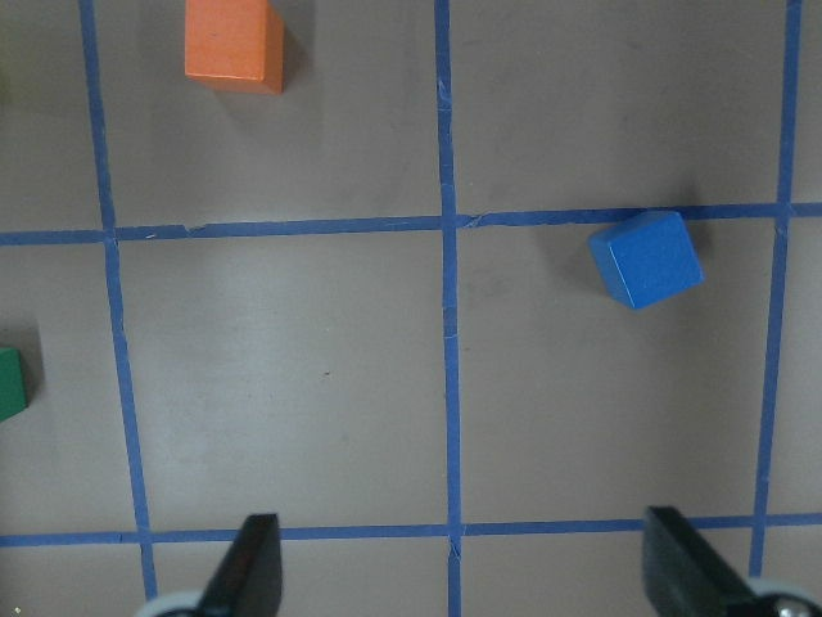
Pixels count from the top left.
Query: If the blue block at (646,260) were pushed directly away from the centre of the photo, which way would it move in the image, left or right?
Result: right
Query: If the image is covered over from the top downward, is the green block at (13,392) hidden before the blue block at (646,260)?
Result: no
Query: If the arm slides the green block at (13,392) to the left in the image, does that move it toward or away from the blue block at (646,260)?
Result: away from
